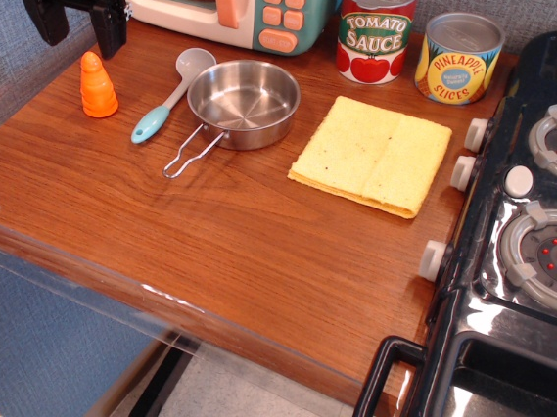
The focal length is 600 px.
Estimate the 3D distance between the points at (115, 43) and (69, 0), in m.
0.047
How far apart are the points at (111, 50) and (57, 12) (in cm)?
6.5
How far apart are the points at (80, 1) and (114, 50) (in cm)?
4.4
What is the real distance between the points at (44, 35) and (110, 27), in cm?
7.4
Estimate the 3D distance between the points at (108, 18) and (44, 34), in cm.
7.6
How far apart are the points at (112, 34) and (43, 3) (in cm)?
6.7
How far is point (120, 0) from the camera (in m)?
0.444
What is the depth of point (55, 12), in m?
0.491
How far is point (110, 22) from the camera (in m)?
0.452
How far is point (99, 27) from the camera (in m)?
0.456
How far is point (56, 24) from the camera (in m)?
0.497
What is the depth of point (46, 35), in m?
0.491
